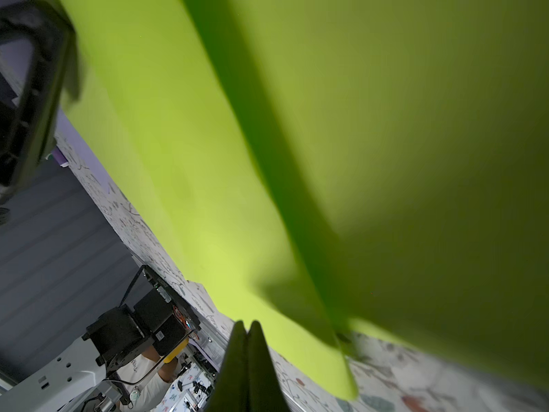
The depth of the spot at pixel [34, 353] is 52.5 cm.
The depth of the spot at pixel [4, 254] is 45.8 cm.
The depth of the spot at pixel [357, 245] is 6.7 cm.
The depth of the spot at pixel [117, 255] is 63.9 cm.
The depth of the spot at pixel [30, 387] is 28.0 cm.
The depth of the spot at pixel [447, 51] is 3.5 cm.
